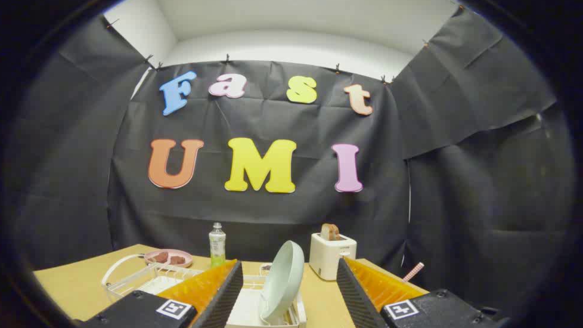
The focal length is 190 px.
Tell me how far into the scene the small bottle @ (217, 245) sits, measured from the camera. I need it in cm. 57.7cm.
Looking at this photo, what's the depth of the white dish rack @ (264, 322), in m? 0.250m.
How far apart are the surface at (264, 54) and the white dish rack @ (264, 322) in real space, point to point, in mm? 1643mm.
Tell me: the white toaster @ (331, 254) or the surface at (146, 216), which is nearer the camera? The white toaster @ (331, 254).
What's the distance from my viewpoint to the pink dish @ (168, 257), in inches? 21.5in.
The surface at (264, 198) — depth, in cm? 90.8cm.
